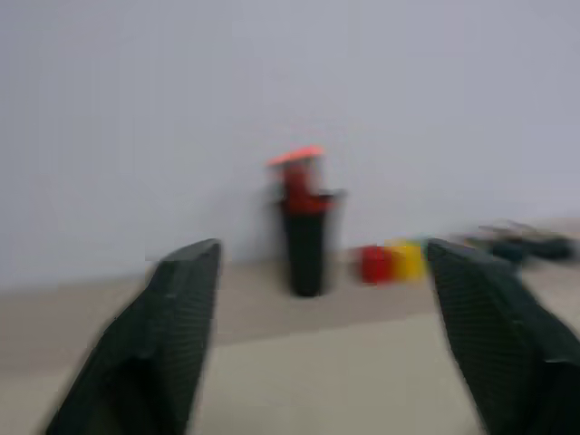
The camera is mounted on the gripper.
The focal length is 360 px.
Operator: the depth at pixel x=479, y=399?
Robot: 8 centimeters, roughly.
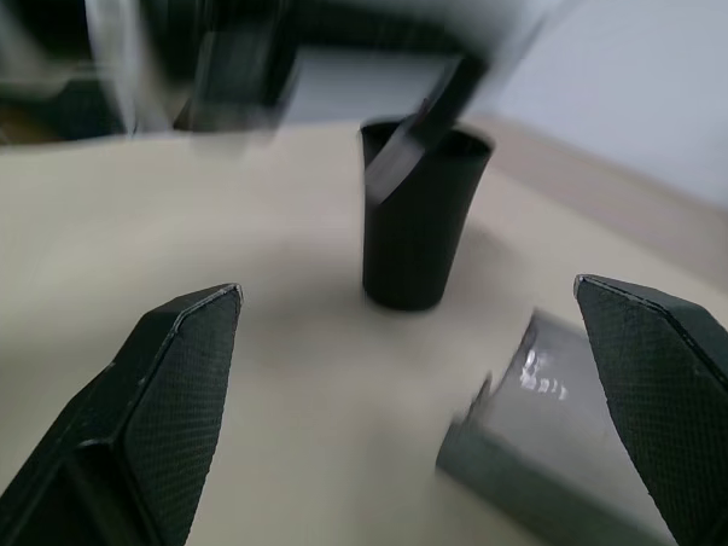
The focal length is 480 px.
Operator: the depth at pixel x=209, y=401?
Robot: 8 centimeters, roughly.
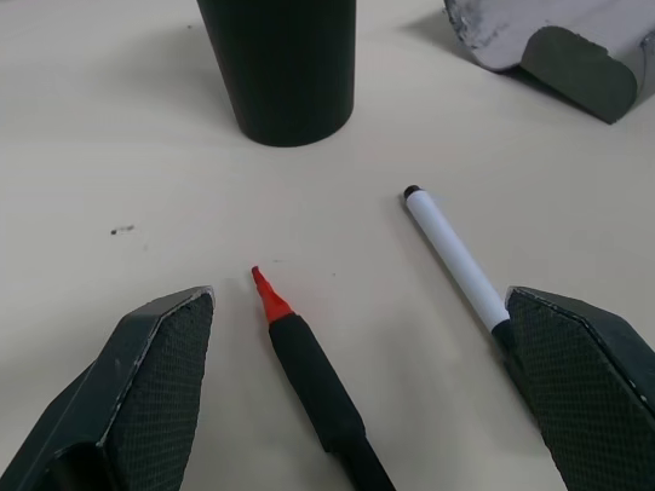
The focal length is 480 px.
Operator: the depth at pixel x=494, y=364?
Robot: 15 centimeters, roughly.
